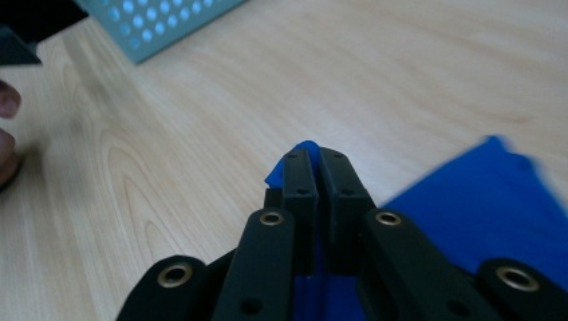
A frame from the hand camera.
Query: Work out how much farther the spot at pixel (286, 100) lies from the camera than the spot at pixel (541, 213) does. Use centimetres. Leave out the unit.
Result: 8.9
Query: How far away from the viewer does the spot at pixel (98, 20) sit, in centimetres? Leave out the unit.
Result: 26.9
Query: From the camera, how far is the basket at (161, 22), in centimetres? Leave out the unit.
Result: 29.7
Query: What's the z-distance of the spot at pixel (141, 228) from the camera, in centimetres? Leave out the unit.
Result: 19.4
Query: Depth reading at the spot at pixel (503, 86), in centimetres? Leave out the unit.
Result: 19.9
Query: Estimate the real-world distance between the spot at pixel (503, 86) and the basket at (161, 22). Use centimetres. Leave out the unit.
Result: 30.7
